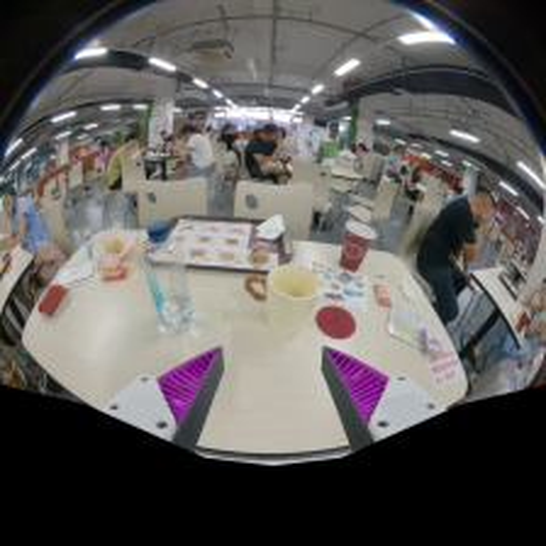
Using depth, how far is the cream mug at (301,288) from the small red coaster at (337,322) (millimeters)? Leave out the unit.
112
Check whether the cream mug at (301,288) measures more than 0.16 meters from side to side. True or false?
False
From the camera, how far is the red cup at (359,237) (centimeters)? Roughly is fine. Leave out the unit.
52
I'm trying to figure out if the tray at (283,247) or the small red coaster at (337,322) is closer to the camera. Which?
small red coaster
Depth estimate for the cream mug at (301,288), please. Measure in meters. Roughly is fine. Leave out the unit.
0.41
